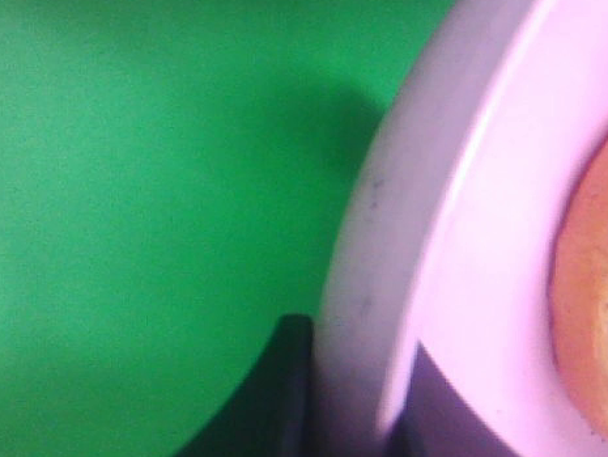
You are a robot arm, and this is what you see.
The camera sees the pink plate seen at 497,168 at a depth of one hundred thirty-one millimetres.
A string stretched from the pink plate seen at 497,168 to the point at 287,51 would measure one hundred thirty-five millimetres.
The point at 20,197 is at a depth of one hundred eighty-nine millimetres.
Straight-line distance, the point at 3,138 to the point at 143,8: fifty-eight millimetres.
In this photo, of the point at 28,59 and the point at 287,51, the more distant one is the point at 287,51.
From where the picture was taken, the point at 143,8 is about two hundred six millimetres away.
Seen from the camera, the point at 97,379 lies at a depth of two hundred eleven millimetres.
